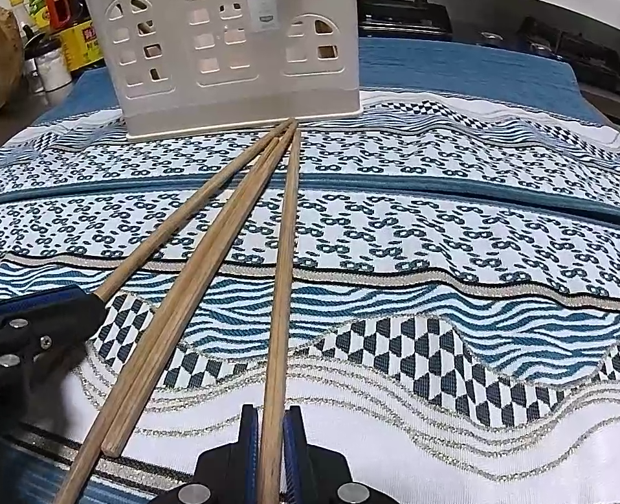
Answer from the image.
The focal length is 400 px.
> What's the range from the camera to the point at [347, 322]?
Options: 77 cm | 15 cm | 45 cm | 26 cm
15 cm
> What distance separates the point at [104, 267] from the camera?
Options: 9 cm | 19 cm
19 cm
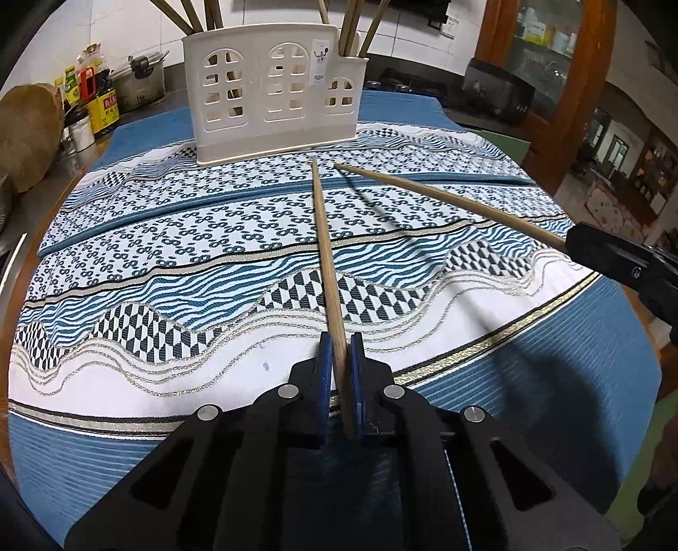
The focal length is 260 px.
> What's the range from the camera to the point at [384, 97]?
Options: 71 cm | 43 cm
43 cm
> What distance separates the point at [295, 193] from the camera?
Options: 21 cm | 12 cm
21 cm
